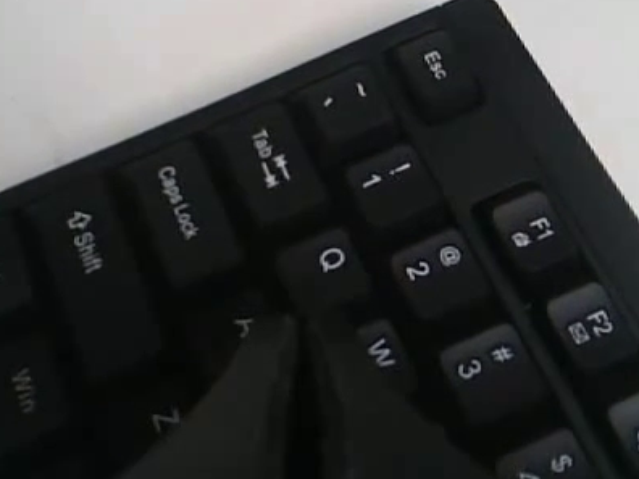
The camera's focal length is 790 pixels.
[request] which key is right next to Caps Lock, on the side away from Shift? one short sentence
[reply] The Tab key is next to Caps Lock on that side.
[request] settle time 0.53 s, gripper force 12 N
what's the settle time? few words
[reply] 0.53 s
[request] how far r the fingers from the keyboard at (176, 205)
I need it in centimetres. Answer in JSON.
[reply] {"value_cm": 5.0}
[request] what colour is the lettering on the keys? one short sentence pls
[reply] The lettering on the keys is white.
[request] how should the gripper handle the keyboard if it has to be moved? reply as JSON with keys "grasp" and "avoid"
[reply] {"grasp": "hold it by the outer frame with a light, firm grip and keep it level", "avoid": "pulling on or prying at the keycaps"}
